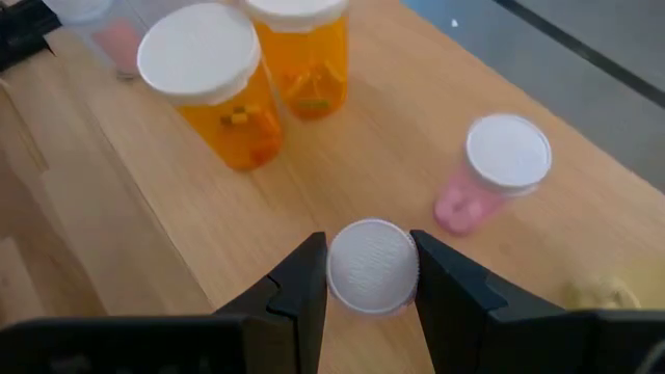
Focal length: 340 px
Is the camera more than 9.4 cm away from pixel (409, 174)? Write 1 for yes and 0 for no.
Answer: 1
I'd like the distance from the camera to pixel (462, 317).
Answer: Roughly 6.7 cm from the viewpoint.
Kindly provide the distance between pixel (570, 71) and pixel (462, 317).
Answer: Estimated: 169.3 cm.
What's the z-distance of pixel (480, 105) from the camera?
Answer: Its depth is about 18.5 cm.
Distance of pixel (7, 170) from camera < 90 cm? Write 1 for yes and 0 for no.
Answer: 1
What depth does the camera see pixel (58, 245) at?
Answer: 31.8 cm, roughly.
